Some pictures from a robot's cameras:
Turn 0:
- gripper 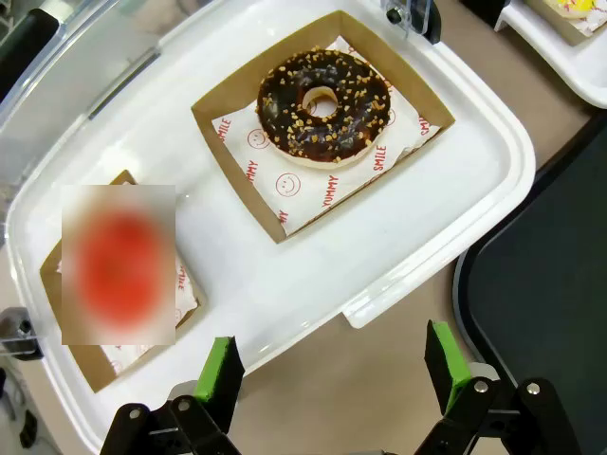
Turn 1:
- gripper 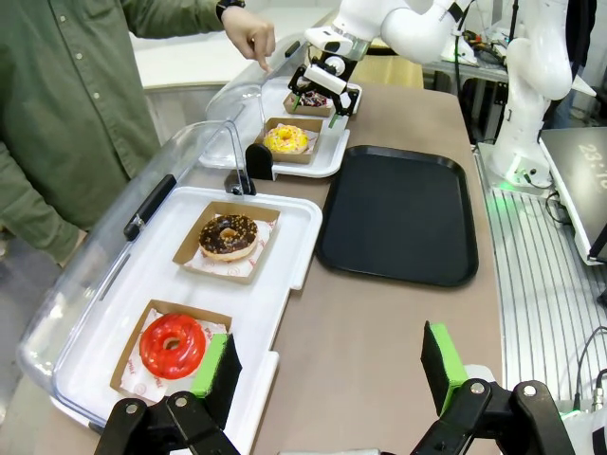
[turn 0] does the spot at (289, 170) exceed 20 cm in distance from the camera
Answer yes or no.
yes
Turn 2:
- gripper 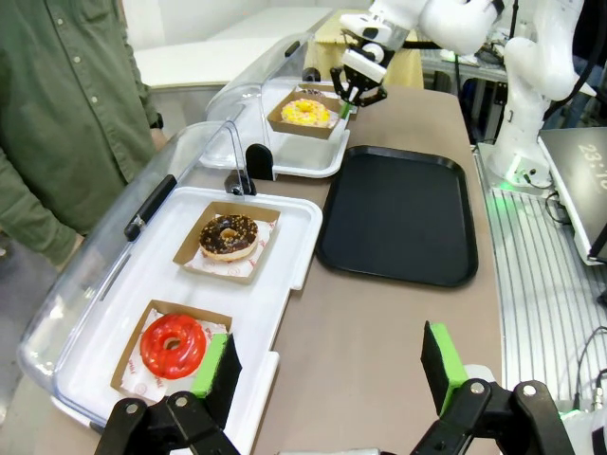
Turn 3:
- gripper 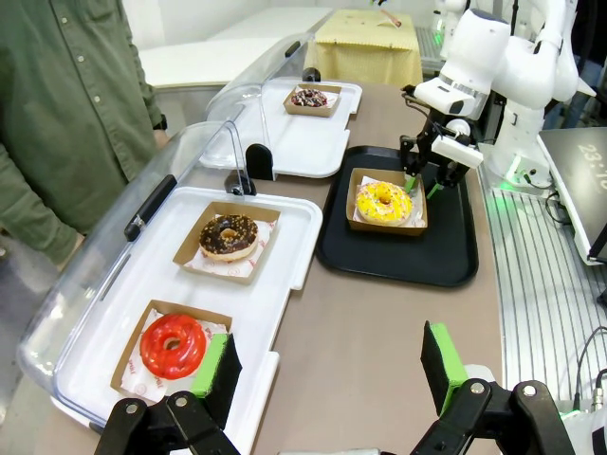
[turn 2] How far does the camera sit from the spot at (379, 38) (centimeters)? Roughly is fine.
51
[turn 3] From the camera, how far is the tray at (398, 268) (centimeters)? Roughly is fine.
51
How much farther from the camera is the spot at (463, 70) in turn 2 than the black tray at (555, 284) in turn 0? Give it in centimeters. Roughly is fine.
102
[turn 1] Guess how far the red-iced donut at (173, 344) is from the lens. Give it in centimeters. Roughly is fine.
41
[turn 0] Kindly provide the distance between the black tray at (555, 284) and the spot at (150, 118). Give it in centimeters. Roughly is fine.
37
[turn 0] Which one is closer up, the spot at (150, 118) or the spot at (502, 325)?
spot at (502, 325)
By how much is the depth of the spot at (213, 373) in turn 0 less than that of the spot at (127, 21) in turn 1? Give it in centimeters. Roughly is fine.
42
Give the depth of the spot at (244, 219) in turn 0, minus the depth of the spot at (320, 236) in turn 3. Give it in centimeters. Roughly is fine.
-30
